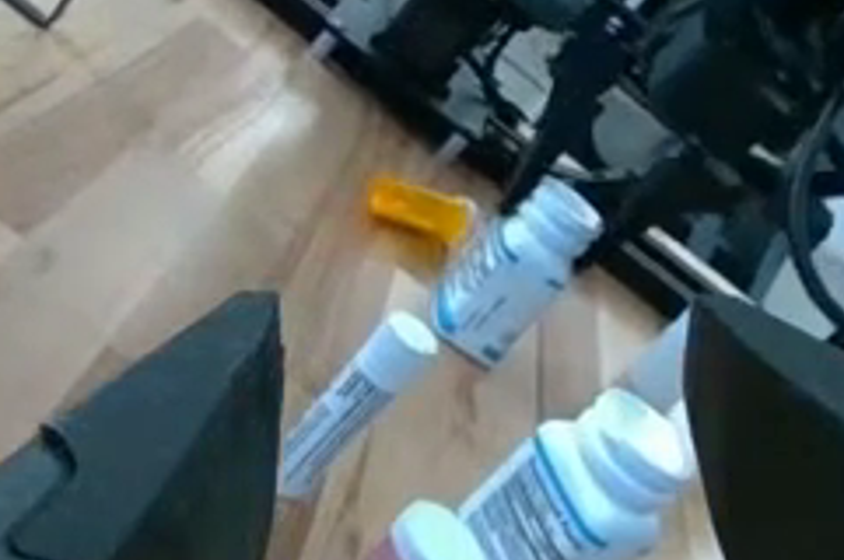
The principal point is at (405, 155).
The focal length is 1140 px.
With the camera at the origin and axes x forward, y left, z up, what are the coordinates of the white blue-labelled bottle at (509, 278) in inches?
[20.7, -1.9, -2.3]

